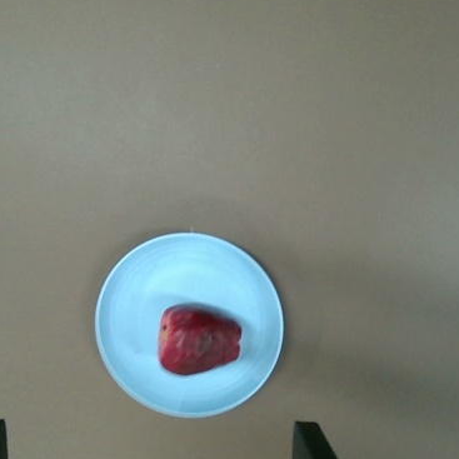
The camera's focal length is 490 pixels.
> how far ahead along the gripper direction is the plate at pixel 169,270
approx. 366mm
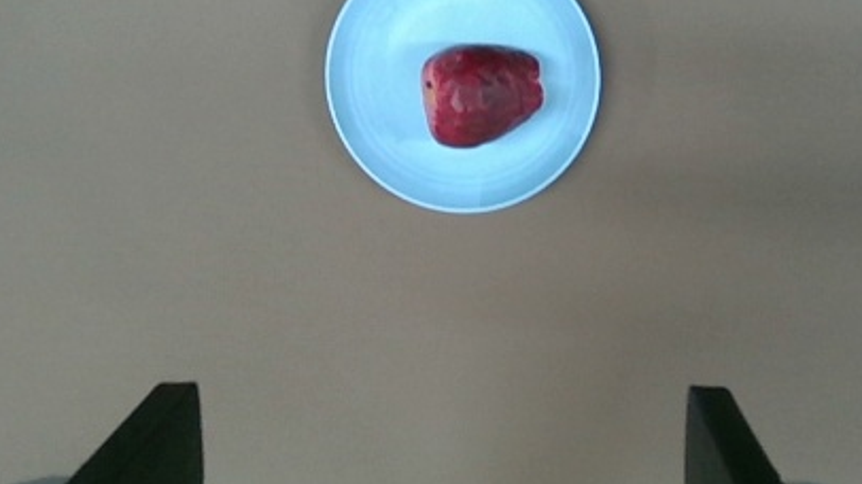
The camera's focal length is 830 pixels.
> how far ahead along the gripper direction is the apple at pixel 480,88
approx. 390mm
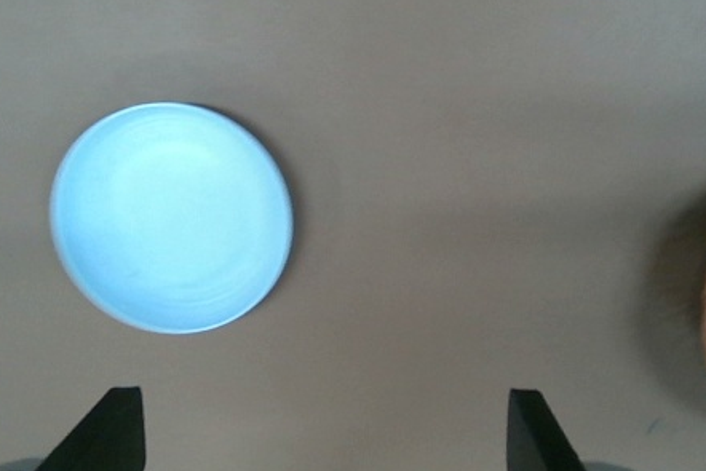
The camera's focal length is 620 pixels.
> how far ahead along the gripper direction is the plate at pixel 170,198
approx. 371mm
